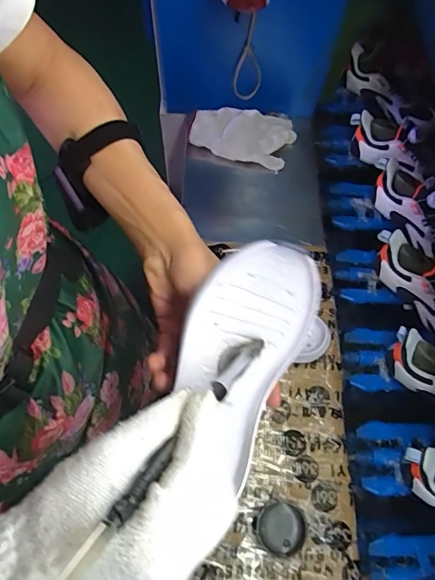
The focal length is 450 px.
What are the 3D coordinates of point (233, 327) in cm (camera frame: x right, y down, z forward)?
(1.3, 2.9, 35.0)

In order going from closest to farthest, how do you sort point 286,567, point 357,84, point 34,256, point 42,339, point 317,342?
point 34,256 → point 42,339 → point 286,567 → point 317,342 → point 357,84

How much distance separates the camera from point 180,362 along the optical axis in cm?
34.2

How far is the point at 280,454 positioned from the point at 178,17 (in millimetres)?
680

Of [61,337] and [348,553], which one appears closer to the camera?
[61,337]

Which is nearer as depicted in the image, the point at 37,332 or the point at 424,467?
the point at 37,332

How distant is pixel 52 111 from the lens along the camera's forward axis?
398 mm

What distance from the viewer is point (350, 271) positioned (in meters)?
0.74

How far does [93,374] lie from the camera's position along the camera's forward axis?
42.2 cm

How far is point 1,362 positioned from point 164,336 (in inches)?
5.25

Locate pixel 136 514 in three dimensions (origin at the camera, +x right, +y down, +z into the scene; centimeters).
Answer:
(-3.9, 10.9, 22.8)

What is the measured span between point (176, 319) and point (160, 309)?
0.75 inches

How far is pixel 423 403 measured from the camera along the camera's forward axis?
31.74 inches

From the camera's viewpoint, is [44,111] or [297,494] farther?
[297,494]

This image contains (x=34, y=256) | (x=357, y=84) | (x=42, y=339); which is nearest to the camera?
(x=34, y=256)

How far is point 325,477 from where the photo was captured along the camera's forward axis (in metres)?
0.60

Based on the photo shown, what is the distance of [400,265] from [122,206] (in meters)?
0.46

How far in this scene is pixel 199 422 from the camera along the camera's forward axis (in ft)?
0.85

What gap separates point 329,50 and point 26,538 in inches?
30.46

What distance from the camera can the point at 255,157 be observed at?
78.4 cm

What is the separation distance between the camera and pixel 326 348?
2.119 ft

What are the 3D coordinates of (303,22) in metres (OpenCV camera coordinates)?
(0.141, -0.438, 0.719)
